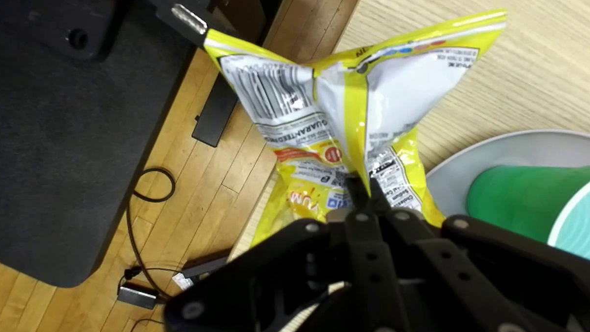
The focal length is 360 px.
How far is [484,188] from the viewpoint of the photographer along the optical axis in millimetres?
257

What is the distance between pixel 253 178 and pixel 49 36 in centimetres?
88.0

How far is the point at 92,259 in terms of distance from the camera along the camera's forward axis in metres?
0.233

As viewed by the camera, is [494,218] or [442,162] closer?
[494,218]

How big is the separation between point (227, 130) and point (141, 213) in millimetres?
366

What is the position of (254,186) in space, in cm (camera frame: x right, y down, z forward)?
(-12.4, 6.1, 108.0)

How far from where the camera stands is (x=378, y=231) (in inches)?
4.61

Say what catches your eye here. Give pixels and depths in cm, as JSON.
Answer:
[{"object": "yellow snack bag", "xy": [294, 123], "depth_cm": 15.9}]

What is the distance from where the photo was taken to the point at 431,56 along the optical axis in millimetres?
140

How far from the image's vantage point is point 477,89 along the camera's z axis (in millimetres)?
278

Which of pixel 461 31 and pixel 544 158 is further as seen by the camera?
pixel 544 158

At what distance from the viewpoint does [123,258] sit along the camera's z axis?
1115 mm

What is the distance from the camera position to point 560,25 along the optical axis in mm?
270

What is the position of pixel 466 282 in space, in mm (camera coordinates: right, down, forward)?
(42, 28, 87)

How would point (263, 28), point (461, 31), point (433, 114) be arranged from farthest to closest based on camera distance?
point (263, 28)
point (433, 114)
point (461, 31)

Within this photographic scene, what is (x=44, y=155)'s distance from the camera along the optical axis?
0.224 m

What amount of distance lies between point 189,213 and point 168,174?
0.433 ft

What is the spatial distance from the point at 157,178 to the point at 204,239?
0.764 feet
